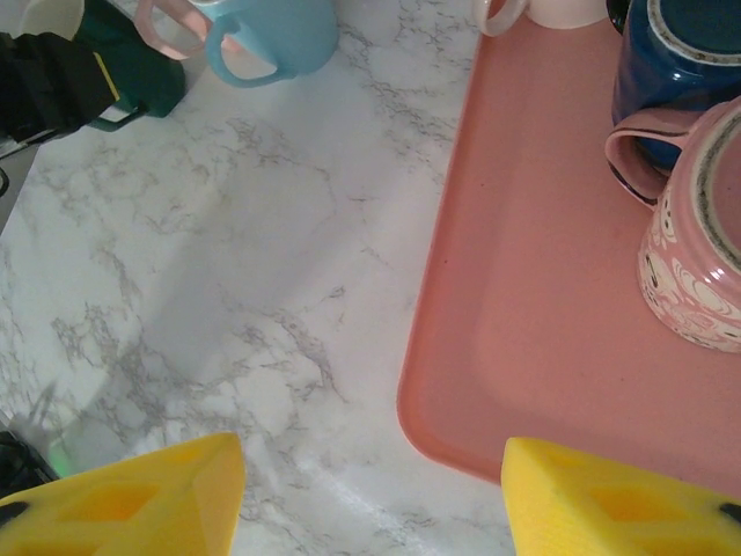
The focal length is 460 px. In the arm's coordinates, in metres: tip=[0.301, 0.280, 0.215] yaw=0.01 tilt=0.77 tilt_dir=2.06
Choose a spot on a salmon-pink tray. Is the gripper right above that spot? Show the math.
Salmon-pink tray: pixel (538, 341)
Going straight down, the gripper lands at: (511, 413)
Gap right in the image ≈ 0.018 m
Gap up in the image ≈ 0.042 m
Image right, in the arm's axes = (cos(yaw), sin(yaw)) = (cos(0.01), sin(0.01)) = (1.000, 0.010)
Image up, in the arm's axes = (-sin(yaw), cos(yaw)) = (-0.010, 1.000)
Move = gap right × image right + gap up × image up = 0.018 × (1.000, 0.010) + 0.042 × (-0.010, 1.000) = (0.018, 0.042) m
Target = tip + move = (0.301, 0.280) + (0.018, 0.042) = (0.319, 0.322) m
Distance to move = √(0.018² + 0.042²) = 0.046 m
Lined up (within 0.02 m)? 0.046 ≥ 0.02, so no
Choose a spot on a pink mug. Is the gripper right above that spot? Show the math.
Pink mug: pixel (690, 246)
Going straight down, the gripper lands at: (511, 413)
Gap right in the image ≈ 0.078 m
Gap up in the image ≈ 0.059 m
Image right, in the arm's axes = (cos(yaw), sin(yaw)) = (cos(0.01), sin(0.01)) = (1.000, 0.010)
Image up, in the arm's axes = (-sin(yaw), cos(yaw)) = (-0.010, 1.000)
Move = gap right × image right + gap up × image up = 0.078 × (1.000, 0.010) + 0.059 × (-0.010, 1.000) = (0.077, 0.060) m
Target = tip + move = (0.301, 0.280) + (0.077, 0.060) = (0.378, 0.340) m
Distance to move = √(0.077² + 0.060²) = 0.098 m
Lined up (within 0.02 m)? 0.098 ≥ 0.02, so no
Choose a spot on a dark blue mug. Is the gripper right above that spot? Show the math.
Dark blue mug: pixel (680, 55)
Going straight down, the gripper lands at: (511, 413)
Gap right in the image ≈ 0.089 m
Gap up in the image ≈ 0.147 m
Image right, in the arm's axes = (cos(yaw), sin(yaw)) = (cos(0.01), sin(0.01)) = (1.000, 0.010)
Image up, in the arm's axes = (-sin(yaw), cos(yaw)) = (-0.010, 1.000)
Move = gap right × image right + gap up × image up = 0.089 × (1.000, 0.010) + 0.147 × (-0.010, 1.000) = (0.088, 0.148) m
Target = tip + move = (0.301, 0.280) + (0.088, 0.148) = (0.389, 0.428) m
Distance to move = √(0.088² + 0.148²) = 0.172 m
Lined up (within 0.02 m)? 0.172 ≥ 0.02, so no
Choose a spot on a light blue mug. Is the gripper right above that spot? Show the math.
Light blue mug: pixel (292, 34)
Going straight down, the gripper lands at: (511, 413)
Gap right in the image ≈ -0.128 m
Gap up in the image ≈ 0.266 m
Image right, in the arm's axes = (cos(yaw), sin(yaw)) = (cos(0.01), sin(0.01)) = (1.000, 0.010)
Image up, in the arm's axes = (-sin(yaw), cos(yaw)) = (-0.010, 1.000)
Move = gap right × image right + gap up × image up = -0.128 × (1.000, 0.010) + 0.266 × (-0.010, 1.000) = (-0.131, 0.265) m
Target = tip + move = (0.301, 0.280) + (-0.131, 0.265) = (0.170, 0.545) m
Distance to move = √((-0.131)² + 0.265²) = 0.296 m
Lined up (within 0.02 m)? 0.296 ≥ 0.02, so no
